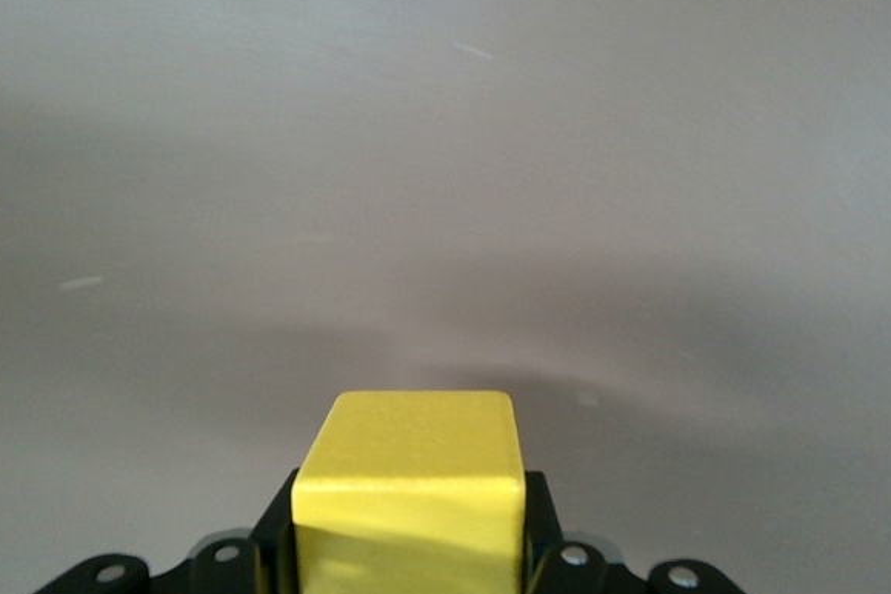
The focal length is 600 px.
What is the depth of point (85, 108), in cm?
24.2
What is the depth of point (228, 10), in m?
0.228
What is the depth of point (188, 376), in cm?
26.6
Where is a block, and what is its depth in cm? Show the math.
Location: (411, 480)
Edges: (294, 522), (522, 522)
Size in pixels = 522 − 294 = 228 px
Physical size ≈ 4.8 cm
Depth = focal length × physical size ÷ size in pixels = 600 × 4.8 ÷ 228 = 12.6 cm
